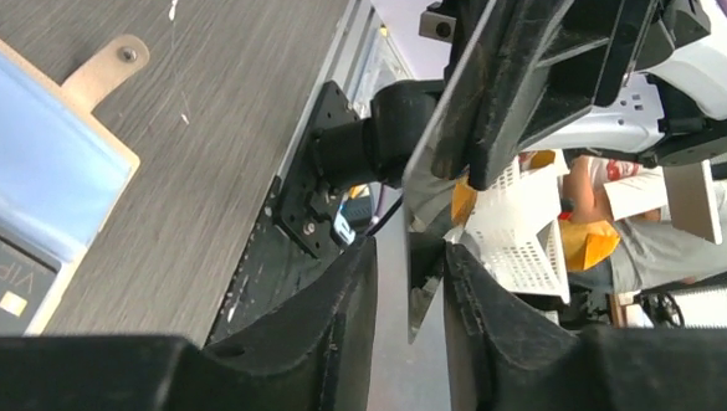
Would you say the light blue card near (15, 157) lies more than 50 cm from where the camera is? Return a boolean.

False

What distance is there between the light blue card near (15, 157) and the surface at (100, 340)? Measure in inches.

12 in.

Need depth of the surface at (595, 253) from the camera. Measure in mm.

1635 mm.

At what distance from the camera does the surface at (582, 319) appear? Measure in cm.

298 cm.

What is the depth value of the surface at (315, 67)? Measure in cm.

59 cm.

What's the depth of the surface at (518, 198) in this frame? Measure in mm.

840 mm.

